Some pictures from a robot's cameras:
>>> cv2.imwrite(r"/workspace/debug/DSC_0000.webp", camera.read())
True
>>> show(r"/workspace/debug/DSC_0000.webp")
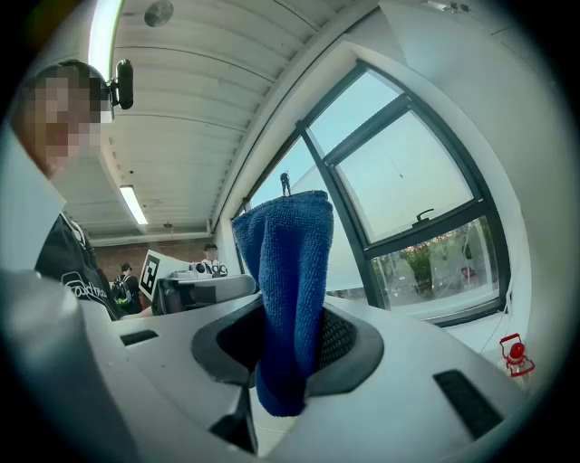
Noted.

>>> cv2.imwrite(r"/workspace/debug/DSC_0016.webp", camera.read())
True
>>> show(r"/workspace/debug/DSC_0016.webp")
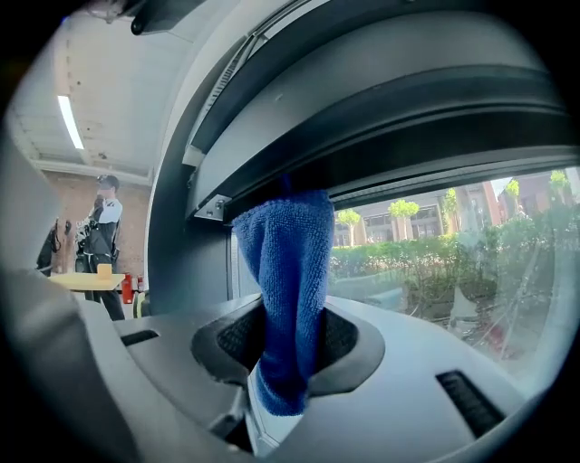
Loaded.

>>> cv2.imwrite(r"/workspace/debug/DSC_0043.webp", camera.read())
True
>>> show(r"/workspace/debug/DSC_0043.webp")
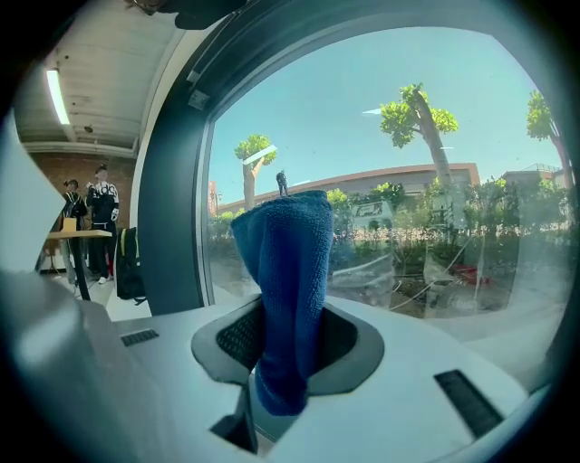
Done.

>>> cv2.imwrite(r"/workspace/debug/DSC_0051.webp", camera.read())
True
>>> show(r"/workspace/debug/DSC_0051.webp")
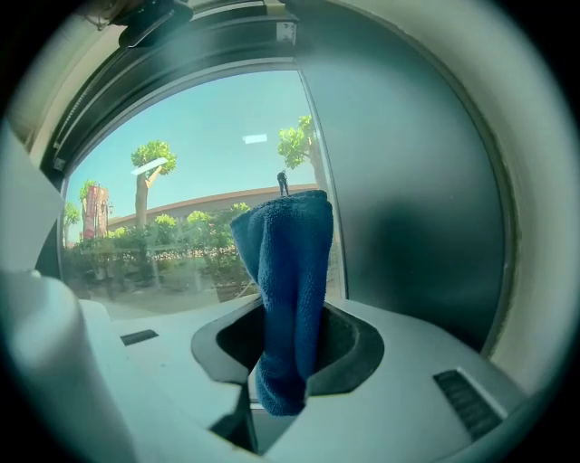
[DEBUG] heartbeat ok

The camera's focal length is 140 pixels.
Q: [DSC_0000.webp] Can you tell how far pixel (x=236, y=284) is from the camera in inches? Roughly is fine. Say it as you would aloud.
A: six inches
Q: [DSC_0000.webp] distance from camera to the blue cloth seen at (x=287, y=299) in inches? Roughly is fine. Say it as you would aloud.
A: three inches
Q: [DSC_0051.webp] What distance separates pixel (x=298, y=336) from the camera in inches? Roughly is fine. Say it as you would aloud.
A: three inches
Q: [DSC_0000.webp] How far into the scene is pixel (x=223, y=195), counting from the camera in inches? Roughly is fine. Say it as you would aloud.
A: ninety-six inches
